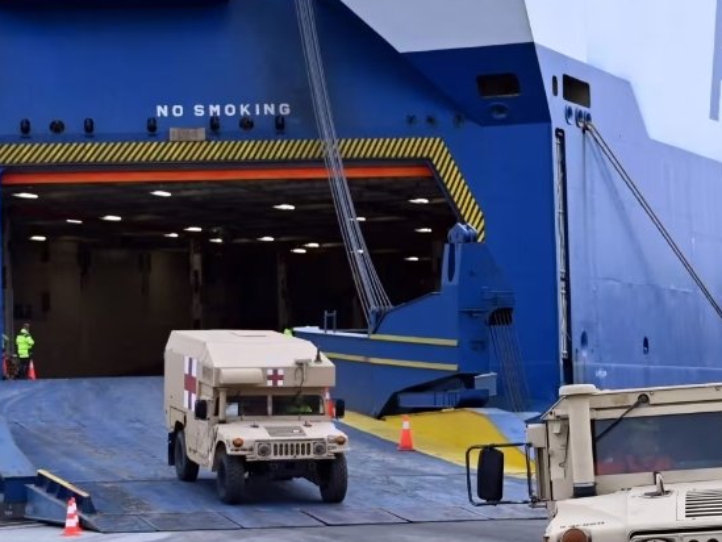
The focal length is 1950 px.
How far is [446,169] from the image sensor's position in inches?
1325

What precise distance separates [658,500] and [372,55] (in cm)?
2460

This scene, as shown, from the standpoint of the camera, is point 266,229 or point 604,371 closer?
point 604,371

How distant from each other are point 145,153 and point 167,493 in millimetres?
8644

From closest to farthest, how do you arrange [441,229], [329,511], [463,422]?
[329,511] < [463,422] < [441,229]

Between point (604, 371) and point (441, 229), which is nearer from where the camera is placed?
point (604, 371)

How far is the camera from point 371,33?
109 feet

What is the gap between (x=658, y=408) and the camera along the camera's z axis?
33.4ft

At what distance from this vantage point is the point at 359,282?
3314 cm

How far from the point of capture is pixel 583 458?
10.2 metres

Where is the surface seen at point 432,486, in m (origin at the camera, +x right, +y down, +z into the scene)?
(0.99, 3.00, 27.29)

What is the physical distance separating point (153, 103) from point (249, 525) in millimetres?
11166

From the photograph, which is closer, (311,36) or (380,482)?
(380,482)

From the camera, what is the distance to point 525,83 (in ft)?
108

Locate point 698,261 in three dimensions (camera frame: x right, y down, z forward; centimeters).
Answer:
(703, -20, 4035)

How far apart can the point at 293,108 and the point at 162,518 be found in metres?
10.6

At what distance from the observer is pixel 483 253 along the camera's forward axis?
31.6m

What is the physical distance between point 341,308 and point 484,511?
23734 mm

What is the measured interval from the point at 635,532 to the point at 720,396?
5.02 feet

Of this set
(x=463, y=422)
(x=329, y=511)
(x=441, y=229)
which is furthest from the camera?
(x=441, y=229)

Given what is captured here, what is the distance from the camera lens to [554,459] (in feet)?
34.1

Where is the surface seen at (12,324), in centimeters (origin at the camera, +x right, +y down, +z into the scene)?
(-681, 104, 3885)

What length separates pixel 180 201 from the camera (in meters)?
37.9
